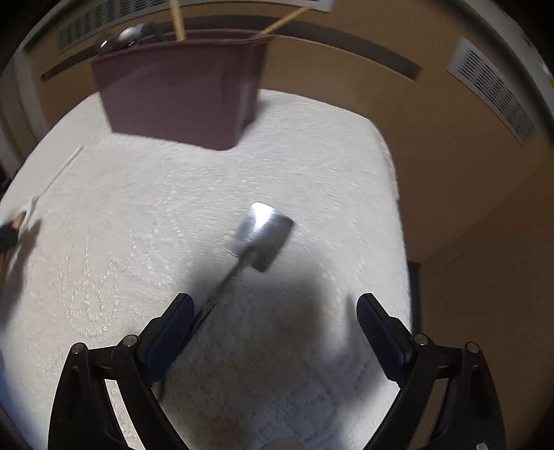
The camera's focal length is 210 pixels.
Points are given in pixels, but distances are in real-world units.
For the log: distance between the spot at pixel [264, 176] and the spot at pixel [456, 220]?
approx. 22.6 in
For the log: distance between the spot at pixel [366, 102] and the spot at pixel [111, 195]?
approx. 14.1 in
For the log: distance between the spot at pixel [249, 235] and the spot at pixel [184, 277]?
approx. 2.1 in
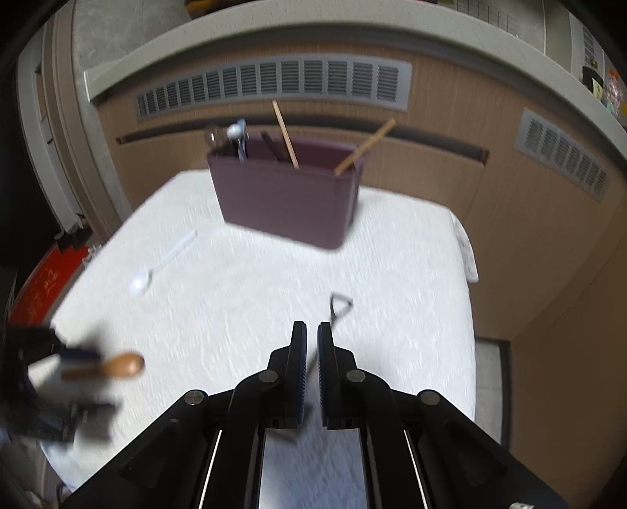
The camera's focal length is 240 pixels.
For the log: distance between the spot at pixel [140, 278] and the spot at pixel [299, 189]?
approx. 9.3 in
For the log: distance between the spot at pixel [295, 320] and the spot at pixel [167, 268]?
approx. 7.3 in
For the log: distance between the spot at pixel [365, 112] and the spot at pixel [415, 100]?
approx. 3.2 in
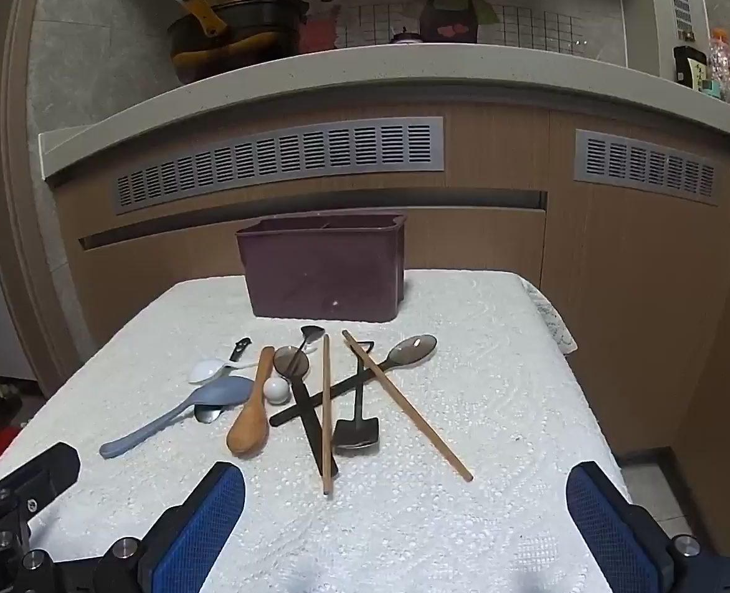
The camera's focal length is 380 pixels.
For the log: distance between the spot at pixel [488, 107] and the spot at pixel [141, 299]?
approx. 27.6 in
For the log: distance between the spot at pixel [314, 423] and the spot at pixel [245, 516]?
approx. 3.5 in
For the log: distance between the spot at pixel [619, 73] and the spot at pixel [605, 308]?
approx. 15.2 in
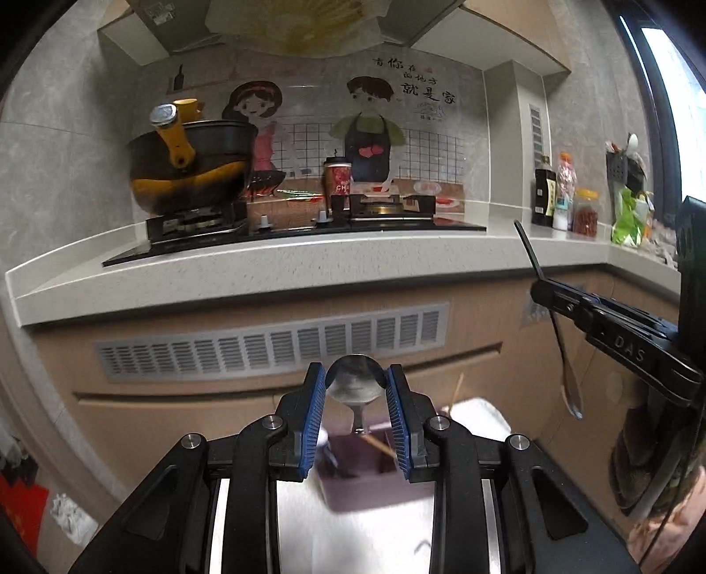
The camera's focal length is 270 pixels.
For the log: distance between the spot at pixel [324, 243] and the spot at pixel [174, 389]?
approx. 12.8 in
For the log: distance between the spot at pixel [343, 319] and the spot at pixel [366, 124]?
approx. 29.4 in
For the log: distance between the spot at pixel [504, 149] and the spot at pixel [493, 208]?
approx. 10.4 in
